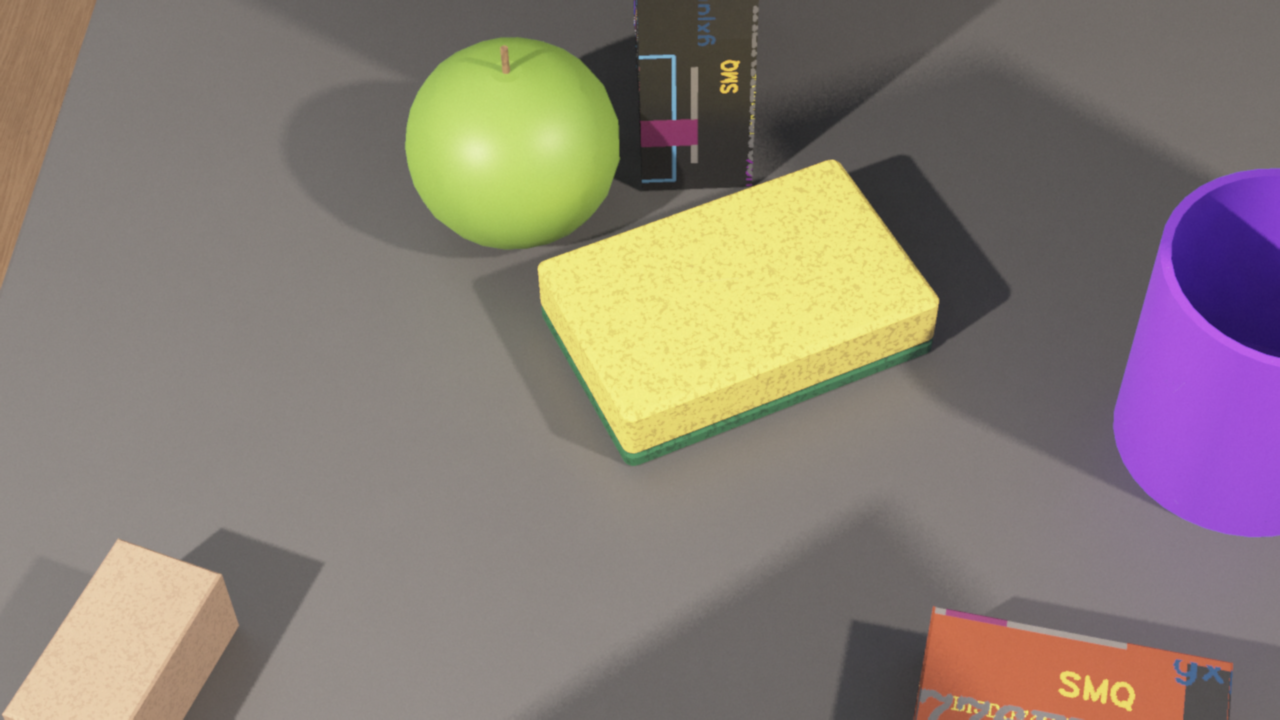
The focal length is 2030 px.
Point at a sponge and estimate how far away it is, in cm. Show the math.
Pixel: (735, 310)
Edges: (573, 370), (898, 244)
Size in pixels = √((898 − 573)² + (370 − 244)²) = 349 px
Actual size ≈ 11.3 cm
Distance from the camera = focal length × actual size / size in pixels = 2030 × 11.3 / 349 = 65.7 cm
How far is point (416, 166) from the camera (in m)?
0.67
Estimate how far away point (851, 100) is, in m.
0.74
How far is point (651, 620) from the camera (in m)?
0.60
